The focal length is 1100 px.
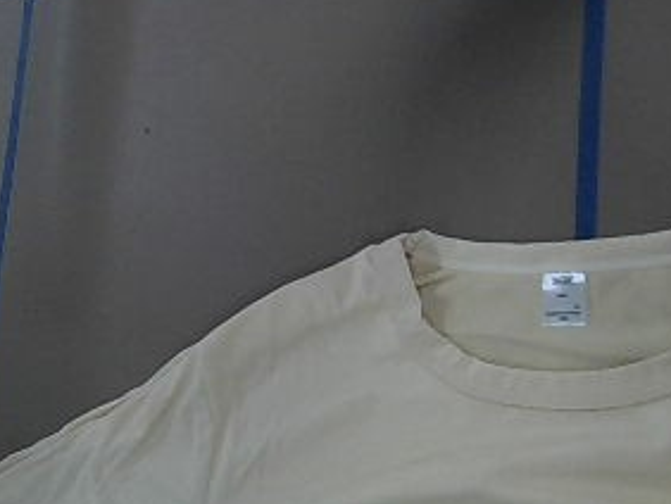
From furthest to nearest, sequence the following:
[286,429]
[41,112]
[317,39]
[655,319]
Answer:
[41,112] > [317,39] > [286,429] > [655,319]

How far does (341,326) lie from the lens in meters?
0.59

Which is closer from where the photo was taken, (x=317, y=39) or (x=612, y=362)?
(x=612, y=362)

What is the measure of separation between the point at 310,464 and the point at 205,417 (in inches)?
2.92

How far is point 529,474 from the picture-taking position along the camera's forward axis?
526 mm

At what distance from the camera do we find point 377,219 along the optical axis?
596mm

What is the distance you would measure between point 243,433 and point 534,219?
195 millimetres

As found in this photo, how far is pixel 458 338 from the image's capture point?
560 millimetres

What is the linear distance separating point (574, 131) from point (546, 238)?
54 mm

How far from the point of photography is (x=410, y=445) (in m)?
0.56

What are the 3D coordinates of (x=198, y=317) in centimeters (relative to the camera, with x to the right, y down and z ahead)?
(-8.0, 3.8, 64.1)

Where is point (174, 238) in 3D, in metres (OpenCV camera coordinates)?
(-0.097, -0.008, 0.660)

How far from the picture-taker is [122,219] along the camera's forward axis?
683mm

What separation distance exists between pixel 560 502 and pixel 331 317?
0.15 meters

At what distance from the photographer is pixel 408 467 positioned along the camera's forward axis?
0.56m

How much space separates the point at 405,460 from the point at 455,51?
216 mm

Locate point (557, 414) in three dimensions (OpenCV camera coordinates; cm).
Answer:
(10.3, 7.6, 52.7)

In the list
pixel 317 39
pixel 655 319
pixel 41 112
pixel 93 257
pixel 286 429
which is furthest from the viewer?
pixel 41 112

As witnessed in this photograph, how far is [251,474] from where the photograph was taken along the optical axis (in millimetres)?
599

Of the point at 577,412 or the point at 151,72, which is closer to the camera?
the point at 577,412

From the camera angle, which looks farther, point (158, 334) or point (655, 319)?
point (158, 334)

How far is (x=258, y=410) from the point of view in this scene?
1.991 feet

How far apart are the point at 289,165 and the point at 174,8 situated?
146 millimetres
